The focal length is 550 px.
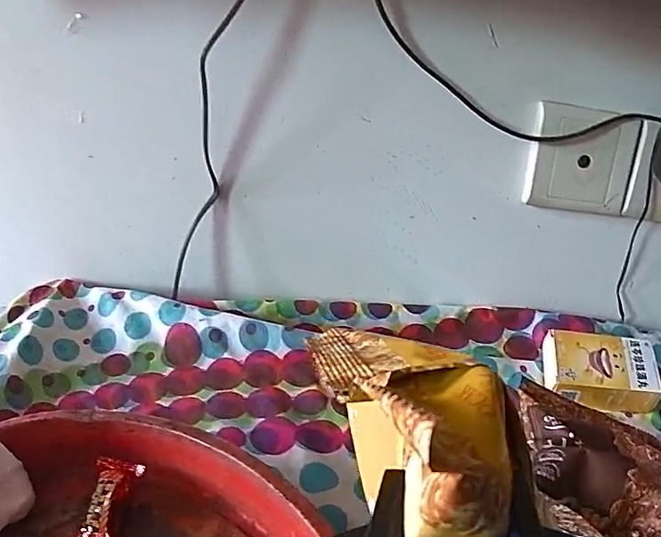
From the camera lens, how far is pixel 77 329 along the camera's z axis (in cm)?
43.2

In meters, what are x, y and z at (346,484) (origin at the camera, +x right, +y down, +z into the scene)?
(0.007, 0.127, 0.307)

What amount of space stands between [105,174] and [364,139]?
0.718ft

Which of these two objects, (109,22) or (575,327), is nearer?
(109,22)

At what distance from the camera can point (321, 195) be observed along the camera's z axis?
0.43 meters

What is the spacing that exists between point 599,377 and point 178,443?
0.29 m

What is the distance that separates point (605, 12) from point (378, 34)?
0.556ft

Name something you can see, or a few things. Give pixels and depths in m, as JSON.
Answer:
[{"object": "small red candy", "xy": [102, 508], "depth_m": 0.262}, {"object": "yellow snack bag", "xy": [459, 482], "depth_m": 0.086}]

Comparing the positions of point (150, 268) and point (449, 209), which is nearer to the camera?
point (449, 209)

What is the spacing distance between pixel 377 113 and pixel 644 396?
0.29 meters

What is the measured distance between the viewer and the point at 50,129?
41.9 centimetres

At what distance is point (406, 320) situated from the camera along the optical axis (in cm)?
44.7

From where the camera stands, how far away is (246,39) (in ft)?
1.25

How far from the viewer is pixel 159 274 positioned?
46.9cm

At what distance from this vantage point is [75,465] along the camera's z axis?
30.2 centimetres

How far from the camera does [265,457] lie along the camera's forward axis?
1.078 ft

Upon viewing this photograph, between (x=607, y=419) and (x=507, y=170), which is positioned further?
(x=507, y=170)

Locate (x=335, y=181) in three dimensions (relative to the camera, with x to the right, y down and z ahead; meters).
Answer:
(0.002, -0.068, 0.423)
